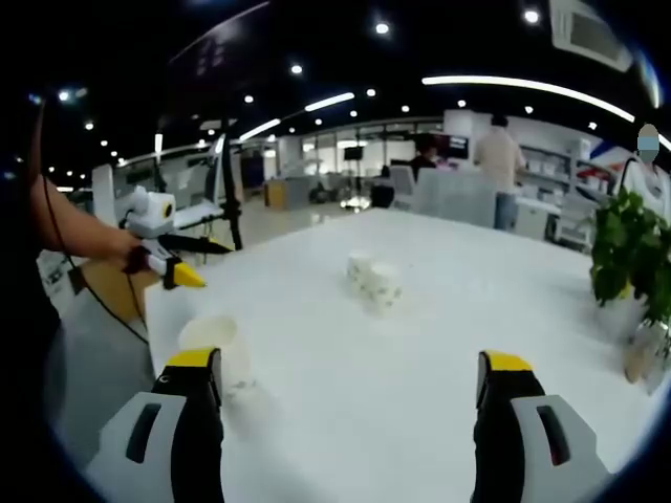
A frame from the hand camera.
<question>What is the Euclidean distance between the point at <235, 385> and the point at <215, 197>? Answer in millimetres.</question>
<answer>578 millimetres</answer>
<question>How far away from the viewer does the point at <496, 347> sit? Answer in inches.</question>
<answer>10.5 inches</answer>
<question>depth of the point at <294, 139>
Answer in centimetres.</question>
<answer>561.0 centimetres</answer>
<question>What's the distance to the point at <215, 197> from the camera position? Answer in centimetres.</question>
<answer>58.8 centimetres</answer>
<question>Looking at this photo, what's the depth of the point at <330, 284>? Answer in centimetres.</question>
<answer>48.3 centimetres</answer>
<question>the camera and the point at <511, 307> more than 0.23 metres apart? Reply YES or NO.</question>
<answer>YES</answer>
